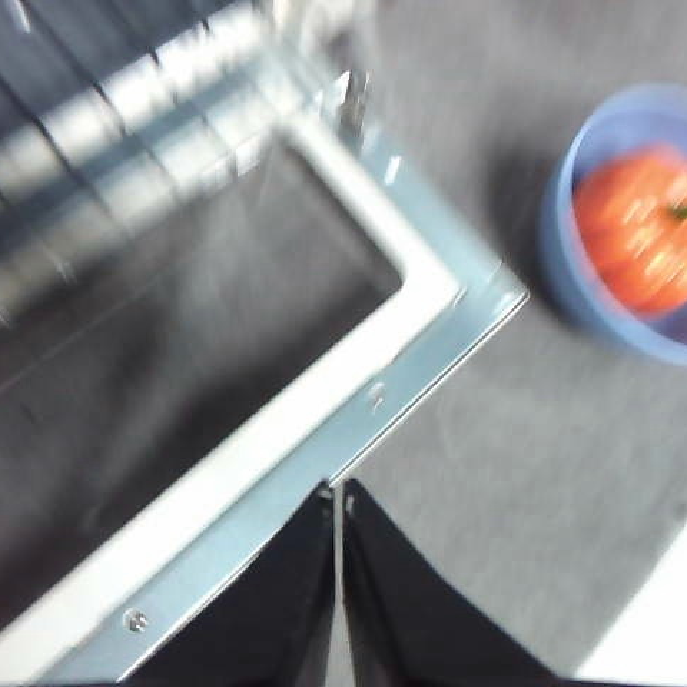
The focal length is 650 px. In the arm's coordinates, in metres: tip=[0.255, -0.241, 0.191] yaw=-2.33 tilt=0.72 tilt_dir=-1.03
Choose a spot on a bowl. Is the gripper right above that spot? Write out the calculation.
Bowl: pixel (573, 272)
Where the gripper would land: (266, 519)
Error right in the image ≈ 0.141 m
Error up in the image ≈ 0.114 m
Image right, in the arm's axes = (cos(yaw), sin(yaw)) = (cos(-2.33), sin(-2.33)) = (-0.688, -0.725)
Image up, in the arm's axes = (-sin(yaw), cos(yaw)) = (0.725, -0.688)
Move = error right × image right + error up × image up = 0.141 × (-0.688, -0.725) + 0.114 × (0.725, -0.688) = (-0.014, -0.181) m
New position = tip + move = (0.255, -0.241) + (-0.014, -0.181) = (0.241, -0.422) m
Distance to move = √((-0.014)² + (-0.181)²) = 0.182 m
Lined up (within 0.02 m)? 0.182 ≥ 0.02, so no
